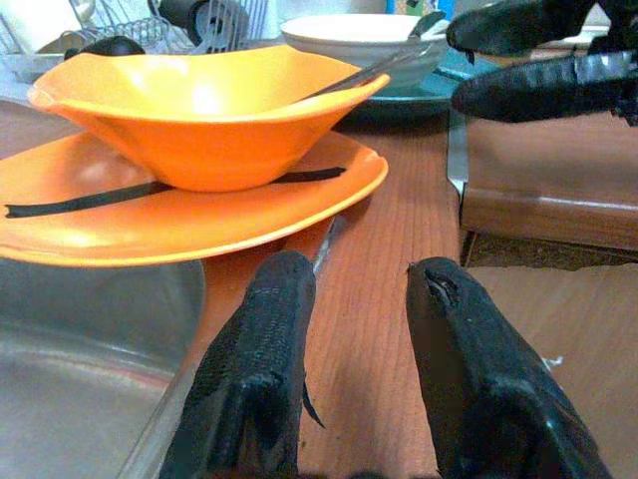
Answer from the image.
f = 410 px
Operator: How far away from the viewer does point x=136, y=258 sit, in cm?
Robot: 15cm
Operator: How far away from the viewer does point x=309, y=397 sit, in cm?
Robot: 13cm
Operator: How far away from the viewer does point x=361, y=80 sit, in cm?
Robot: 23cm
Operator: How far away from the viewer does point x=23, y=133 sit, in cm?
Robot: 34cm
